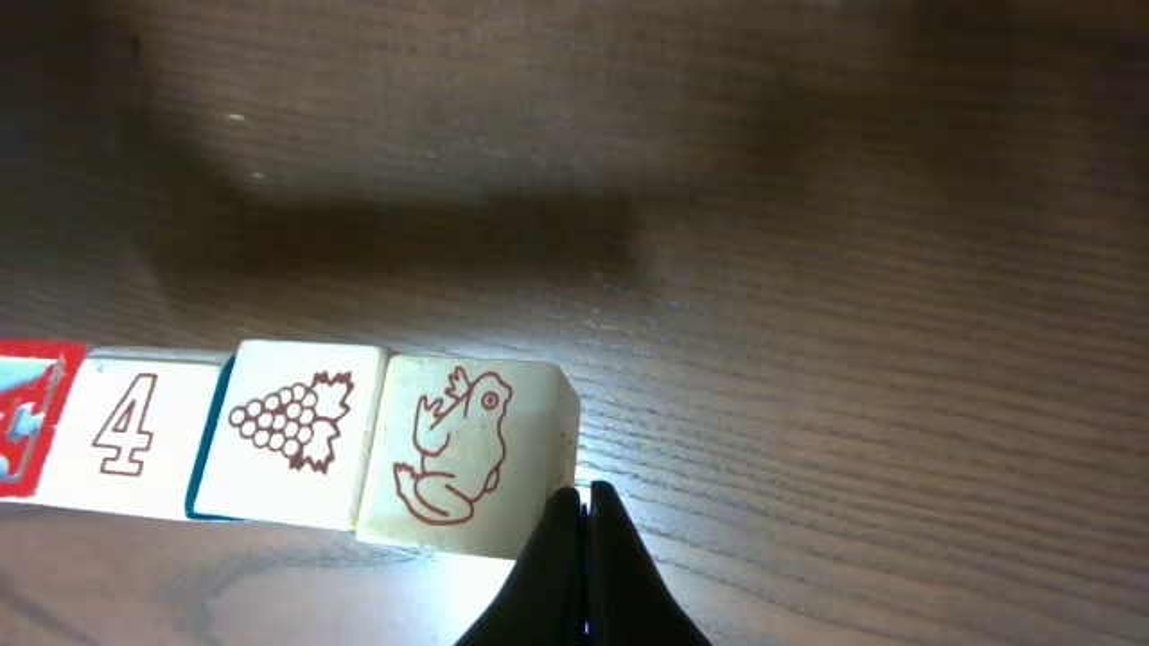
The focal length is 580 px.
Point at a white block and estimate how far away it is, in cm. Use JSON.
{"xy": [476, 429], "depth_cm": 9.3}
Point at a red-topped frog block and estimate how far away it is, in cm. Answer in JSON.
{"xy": [38, 361], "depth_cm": 10.8}
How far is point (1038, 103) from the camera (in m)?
0.142
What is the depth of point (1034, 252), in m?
0.148
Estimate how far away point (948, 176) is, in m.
0.148
